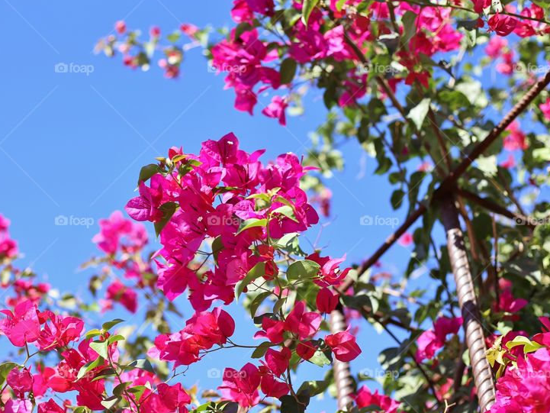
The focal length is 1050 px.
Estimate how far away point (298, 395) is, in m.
0.990
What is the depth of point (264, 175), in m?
0.983
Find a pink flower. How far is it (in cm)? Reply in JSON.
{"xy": [194, 337], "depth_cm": 96.9}
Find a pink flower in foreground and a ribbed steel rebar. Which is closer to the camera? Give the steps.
Pink flower in foreground: pixel (241, 385), depth ≈ 99.0 cm
Ribbed steel rebar: pixel (468, 305), depth ≈ 126.7 cm
Compare the depths: 99.0 < 126.7
Closer: pink flower in foreground
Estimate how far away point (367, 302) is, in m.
1.397
